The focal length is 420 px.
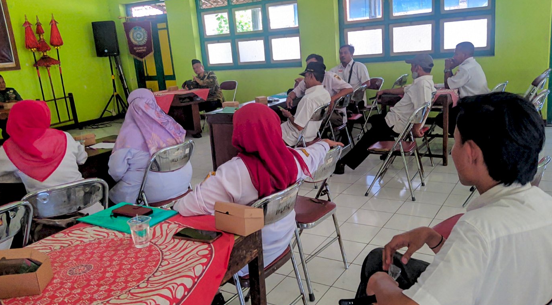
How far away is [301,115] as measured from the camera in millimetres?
4046

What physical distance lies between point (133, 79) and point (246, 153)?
810 centimetres

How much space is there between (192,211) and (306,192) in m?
2.40

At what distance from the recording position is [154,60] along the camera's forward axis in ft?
28.9

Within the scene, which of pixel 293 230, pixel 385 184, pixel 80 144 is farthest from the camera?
pixel 385 184

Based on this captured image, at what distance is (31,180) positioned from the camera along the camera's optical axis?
2.35 metres

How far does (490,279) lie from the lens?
90 centimetres

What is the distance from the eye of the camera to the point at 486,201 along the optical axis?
1043 millimetres

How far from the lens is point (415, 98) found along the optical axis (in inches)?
160

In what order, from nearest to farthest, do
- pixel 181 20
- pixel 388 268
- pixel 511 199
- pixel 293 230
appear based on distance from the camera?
pixel 511 199 < pixel 388 268 < pixel 293 230 < pixel 181 20

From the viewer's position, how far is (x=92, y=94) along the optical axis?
8.74 meters

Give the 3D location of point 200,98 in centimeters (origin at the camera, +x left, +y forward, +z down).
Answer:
(121, 673, -86)

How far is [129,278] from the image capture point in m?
1.20

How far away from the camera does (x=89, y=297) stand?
1127 millimetres

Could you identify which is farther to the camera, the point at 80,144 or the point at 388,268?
the point at 80,144

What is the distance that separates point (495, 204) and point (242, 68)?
23.8 feet

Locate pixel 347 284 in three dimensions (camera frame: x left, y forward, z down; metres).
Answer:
(-0.40, 2.35, 0.74)

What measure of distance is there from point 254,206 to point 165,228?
13.0 inches

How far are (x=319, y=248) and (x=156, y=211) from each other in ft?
4.63

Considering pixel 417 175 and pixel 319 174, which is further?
pixel 417 175

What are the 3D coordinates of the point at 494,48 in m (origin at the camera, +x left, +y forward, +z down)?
(-3.00, 5.72, -1.42)

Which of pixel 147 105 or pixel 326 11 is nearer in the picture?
pixel 147 105

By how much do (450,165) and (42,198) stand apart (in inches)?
150
